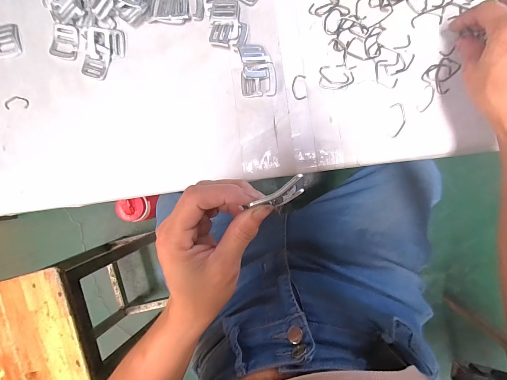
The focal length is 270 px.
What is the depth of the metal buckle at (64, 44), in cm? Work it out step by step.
Edges: (68, 25), (62, 58)
True span ≈ 4.8 cm
Span in pixels = √((68 - 62)² + (58 - 25)²) = 34 px
Depth = focal length × true span / span in pixels = 270 × 4.8 / 34 = 38.1 cm
